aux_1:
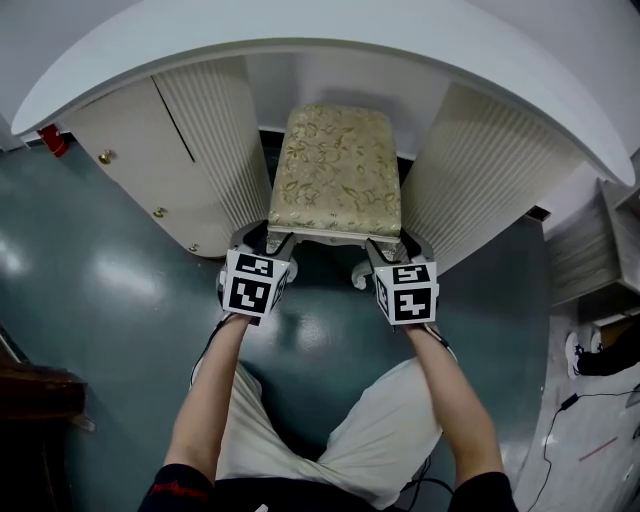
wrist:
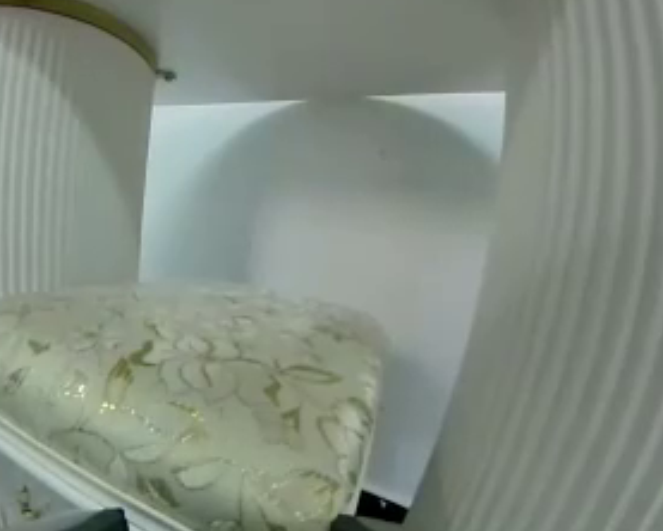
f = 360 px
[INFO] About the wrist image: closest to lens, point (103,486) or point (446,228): Point (103,486)
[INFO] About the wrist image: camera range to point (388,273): 22.7 inches
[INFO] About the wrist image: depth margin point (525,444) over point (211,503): 8.4 inches
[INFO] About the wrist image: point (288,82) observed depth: 19.5 inches
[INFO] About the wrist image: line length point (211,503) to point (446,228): 20.9 inches
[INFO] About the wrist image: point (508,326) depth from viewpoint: 13.2 inches
